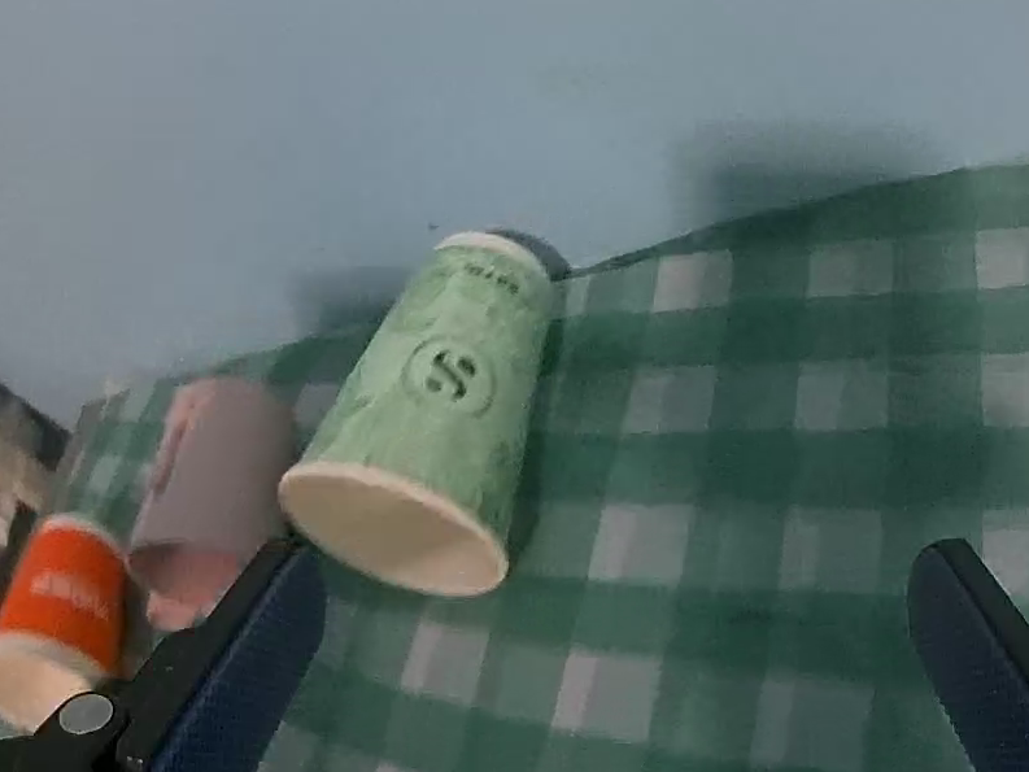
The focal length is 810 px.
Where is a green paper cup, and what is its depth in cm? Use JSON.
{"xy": [409, 470], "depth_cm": 24.3}
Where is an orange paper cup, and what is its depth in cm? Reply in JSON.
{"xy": [56, 633], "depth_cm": 30.3}
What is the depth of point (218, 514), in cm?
30.2
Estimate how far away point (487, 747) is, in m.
0.251
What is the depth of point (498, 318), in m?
0.304
